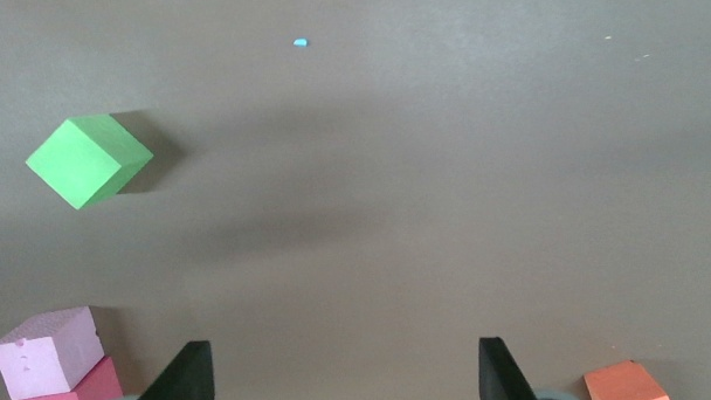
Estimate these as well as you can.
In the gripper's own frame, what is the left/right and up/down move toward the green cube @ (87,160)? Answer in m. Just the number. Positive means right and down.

(-0.237, -0.050)

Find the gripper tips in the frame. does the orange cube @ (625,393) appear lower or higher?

lower

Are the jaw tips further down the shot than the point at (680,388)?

no

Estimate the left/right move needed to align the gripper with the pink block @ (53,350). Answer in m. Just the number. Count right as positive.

-0.297

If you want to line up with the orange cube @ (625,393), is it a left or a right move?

right

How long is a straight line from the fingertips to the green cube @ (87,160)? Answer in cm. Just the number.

33.5

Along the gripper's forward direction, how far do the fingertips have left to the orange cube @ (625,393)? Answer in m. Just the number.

0.271

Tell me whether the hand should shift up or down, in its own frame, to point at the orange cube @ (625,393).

down

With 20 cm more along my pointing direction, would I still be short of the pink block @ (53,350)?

yes

